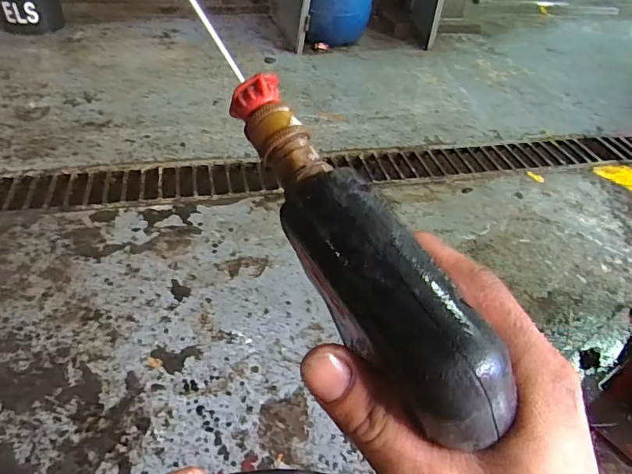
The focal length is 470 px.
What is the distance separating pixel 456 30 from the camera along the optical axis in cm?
224.7

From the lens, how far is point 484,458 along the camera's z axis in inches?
5.96

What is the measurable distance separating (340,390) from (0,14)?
226.9cm

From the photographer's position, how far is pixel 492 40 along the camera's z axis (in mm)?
2358

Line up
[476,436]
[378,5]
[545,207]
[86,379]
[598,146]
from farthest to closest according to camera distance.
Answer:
[378,5], [598,146], [545,207], [86,379], [476,436]

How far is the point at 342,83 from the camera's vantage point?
1.83m

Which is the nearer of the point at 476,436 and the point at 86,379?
the point at 476,436

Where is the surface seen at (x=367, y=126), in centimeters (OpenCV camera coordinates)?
(18.1, -38.6, 163.4)

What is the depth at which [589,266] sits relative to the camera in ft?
3.85

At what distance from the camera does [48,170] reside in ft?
4.34

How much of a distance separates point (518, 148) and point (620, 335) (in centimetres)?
81.4

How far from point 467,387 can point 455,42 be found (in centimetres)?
239.8

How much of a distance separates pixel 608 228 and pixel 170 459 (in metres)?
1.22

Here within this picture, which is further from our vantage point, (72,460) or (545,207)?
(545,207)

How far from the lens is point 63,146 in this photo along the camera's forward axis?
1.41m

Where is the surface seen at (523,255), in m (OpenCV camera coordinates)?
(0.525, 0.046, 1.181)

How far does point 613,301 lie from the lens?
3.482 feet

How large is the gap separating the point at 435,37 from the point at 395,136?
845mm

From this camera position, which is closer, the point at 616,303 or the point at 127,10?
the point at 616,303

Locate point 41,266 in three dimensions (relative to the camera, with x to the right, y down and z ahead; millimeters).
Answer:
(-626, 67, 1068)

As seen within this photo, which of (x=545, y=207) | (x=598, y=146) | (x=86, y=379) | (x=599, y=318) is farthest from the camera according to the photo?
(x=598, y=146)

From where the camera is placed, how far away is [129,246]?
3.745 ft

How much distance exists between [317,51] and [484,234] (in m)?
1.20
